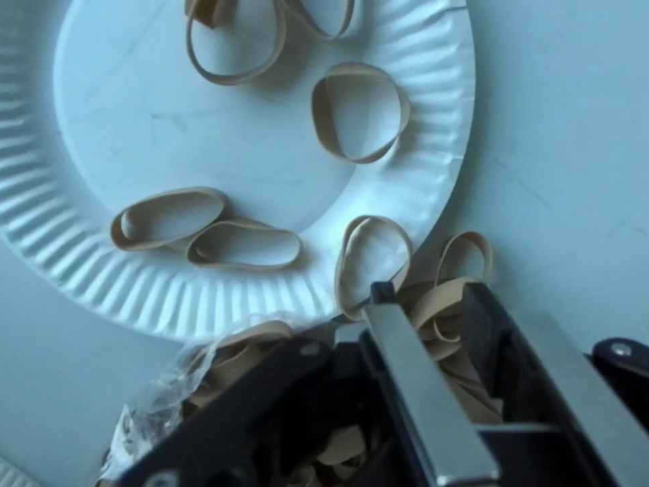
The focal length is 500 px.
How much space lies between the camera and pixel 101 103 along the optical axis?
0.229 metres

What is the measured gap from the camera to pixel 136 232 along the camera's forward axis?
0.803 feet

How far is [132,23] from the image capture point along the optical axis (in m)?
0.217

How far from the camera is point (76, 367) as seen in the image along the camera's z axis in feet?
0.915

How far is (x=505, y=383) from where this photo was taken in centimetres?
13.6

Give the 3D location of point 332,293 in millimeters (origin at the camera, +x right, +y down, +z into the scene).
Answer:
(4, 25, 243)

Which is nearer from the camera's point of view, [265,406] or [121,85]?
[265,406]

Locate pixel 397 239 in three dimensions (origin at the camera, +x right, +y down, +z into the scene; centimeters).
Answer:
(3.5, -0.2, 23.4)

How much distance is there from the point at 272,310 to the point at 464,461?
0.588 feet

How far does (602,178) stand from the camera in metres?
0.233

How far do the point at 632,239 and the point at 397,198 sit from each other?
0.121m

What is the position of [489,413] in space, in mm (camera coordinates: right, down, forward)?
(89, 92, 264)

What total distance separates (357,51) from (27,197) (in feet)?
0.545

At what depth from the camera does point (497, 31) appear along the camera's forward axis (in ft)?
0.702

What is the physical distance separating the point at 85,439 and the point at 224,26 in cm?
24.4

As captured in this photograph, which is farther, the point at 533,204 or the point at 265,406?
the point at 533,204

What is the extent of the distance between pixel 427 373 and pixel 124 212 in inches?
7.29

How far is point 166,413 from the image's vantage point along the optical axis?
225mm

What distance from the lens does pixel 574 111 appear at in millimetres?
224

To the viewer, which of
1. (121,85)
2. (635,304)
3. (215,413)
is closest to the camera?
(215,413)

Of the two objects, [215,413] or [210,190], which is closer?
[215,413]

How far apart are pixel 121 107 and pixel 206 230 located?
6.7 centimetres

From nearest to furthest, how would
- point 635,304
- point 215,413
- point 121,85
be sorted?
1. point 215,413
2. point 121,85
3. point 635,304
